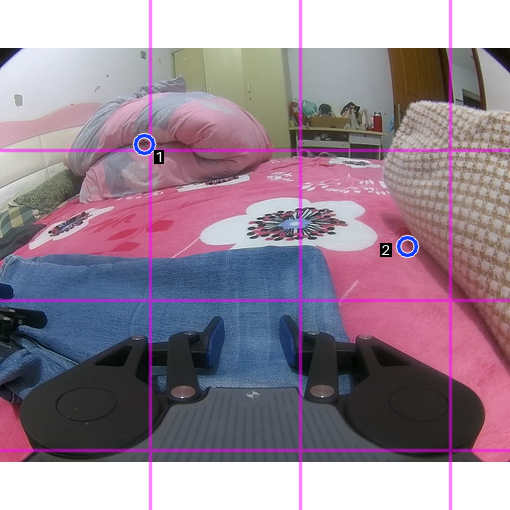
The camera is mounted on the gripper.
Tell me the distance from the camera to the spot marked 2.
0.251m
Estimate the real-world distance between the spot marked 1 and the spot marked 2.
0.750m
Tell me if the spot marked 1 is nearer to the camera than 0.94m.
yep
